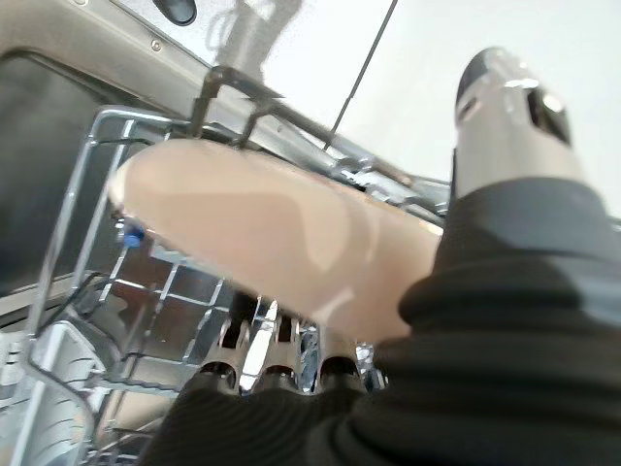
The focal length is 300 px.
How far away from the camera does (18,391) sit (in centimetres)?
20.9

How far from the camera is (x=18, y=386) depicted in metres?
0.21

